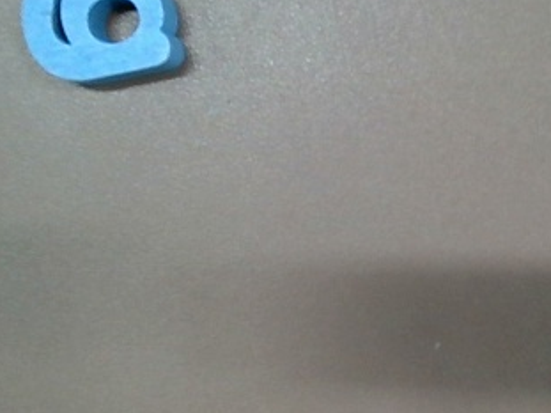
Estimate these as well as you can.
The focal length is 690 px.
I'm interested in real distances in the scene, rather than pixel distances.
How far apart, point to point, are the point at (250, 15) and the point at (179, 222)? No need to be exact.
5 cm.
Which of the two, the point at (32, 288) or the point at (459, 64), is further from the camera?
The point at (32, 288).
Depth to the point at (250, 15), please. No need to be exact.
17 cm.
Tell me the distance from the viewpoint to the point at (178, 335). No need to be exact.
18 cm.
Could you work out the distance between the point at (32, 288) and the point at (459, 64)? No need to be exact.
12 cm.
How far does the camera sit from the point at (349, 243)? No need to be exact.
17 cm.
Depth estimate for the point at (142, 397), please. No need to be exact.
18 cm.
